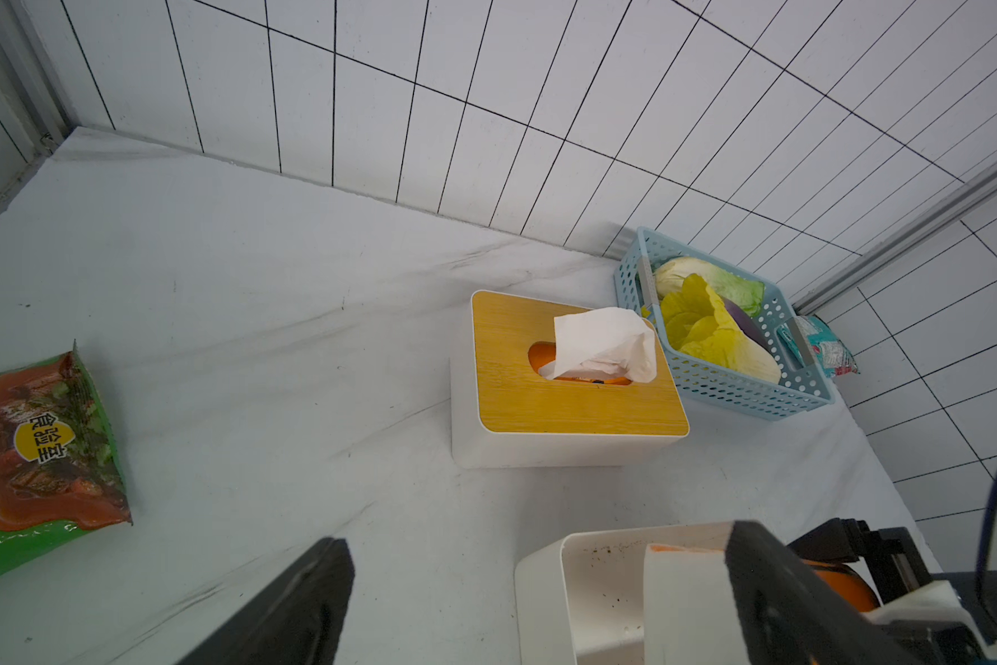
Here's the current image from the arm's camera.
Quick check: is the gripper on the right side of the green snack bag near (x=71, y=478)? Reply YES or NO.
YES
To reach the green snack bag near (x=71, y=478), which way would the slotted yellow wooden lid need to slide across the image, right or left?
Left
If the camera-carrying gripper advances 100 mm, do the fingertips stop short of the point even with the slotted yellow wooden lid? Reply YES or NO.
YES
